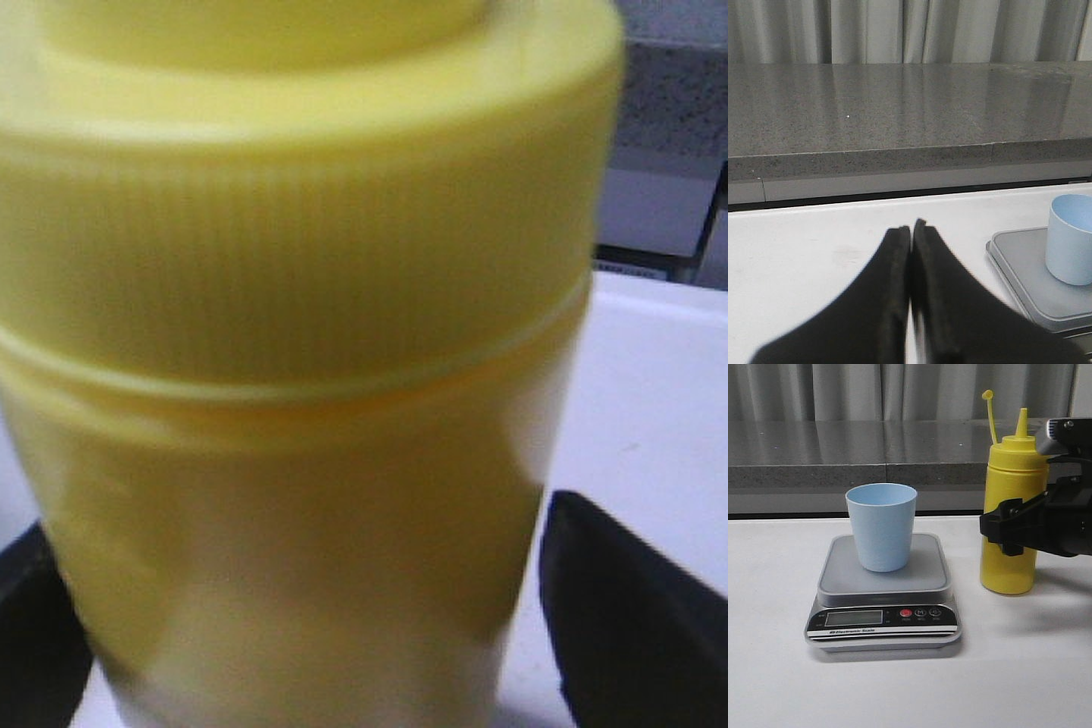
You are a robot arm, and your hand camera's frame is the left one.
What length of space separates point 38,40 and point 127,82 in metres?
0.041

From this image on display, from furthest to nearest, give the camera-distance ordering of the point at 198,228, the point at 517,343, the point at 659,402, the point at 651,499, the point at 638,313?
the point at 638,313
the point at 659,402
the point at 651,499
the point at 517,343
the point at 198,228

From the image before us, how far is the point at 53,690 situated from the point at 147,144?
0.068m

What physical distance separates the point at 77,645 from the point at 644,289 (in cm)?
27.2

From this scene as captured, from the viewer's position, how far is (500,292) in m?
0.080

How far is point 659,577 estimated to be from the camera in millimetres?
88

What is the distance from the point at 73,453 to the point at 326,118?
40 millimetres

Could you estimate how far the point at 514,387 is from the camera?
0.086 metres

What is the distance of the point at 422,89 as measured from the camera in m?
0.075

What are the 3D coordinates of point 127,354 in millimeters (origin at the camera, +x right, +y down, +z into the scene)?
(-22, -1, 68)

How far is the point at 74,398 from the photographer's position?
72 mm

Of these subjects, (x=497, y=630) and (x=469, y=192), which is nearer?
(x=469, y=192)

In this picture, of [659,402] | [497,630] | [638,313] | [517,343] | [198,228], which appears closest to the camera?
[198,228]

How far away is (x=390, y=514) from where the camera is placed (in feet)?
0.257

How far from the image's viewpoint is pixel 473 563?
9.2 centimetres

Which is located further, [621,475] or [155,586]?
[621,475]

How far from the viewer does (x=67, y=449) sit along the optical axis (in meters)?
0.073

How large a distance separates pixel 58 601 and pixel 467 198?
0.069m

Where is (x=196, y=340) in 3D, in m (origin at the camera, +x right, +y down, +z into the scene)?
(-0.015, -0.002, 0.067)

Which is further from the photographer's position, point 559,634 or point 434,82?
point 559,634

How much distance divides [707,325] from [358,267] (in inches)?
10.37

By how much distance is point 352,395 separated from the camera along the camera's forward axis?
73 millimetres

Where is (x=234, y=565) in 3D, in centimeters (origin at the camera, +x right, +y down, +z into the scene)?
(-1.3, 2.0, 7.4)
